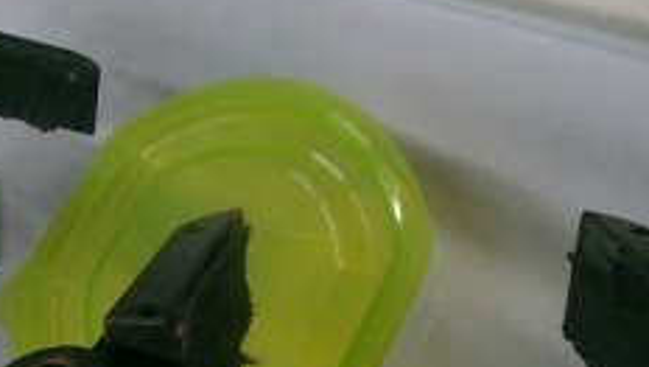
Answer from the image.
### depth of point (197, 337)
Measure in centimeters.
Looks like 7.6 cm.

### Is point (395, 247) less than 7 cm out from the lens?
No.

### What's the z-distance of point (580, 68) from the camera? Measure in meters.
Around 0.200 m.

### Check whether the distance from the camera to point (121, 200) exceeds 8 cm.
Yes.

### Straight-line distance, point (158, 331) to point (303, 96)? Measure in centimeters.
About 9.1 cm.

